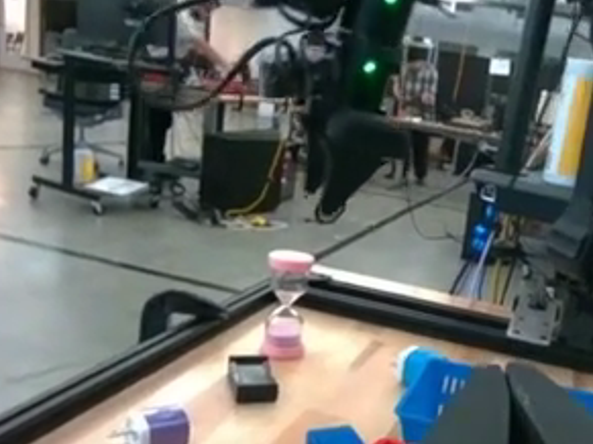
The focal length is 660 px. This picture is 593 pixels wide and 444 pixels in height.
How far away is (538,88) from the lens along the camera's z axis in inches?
43.97

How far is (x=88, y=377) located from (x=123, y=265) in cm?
309.1

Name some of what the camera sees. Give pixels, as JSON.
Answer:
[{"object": "pink cap", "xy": [290, 261]}]

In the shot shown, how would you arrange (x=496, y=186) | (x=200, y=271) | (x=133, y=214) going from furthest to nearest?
1. (x=133, y=214)
2. (x=200, y=271)
3. (x=496, y=186)

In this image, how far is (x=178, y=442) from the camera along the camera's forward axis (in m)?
0.47

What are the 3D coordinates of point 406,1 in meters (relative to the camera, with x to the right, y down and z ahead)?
(0.093, -0.185, 0.561)

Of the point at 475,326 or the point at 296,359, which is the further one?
the point at 475,326

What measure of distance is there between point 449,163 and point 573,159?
455.2 cm

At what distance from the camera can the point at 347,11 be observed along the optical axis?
57.5cm

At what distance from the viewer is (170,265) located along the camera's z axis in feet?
11.93

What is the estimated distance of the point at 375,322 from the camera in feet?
2.51

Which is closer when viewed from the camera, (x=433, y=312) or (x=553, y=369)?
(x=553, y=369)

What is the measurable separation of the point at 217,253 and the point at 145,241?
0.41m

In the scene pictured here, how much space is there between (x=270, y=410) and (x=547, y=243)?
358mm

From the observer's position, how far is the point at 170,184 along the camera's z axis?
4.98m

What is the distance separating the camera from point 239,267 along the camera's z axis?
3.73 metres

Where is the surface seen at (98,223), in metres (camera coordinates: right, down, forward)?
(-1.151, 0.019, 4.331)

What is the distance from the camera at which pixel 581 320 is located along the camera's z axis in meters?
0.68
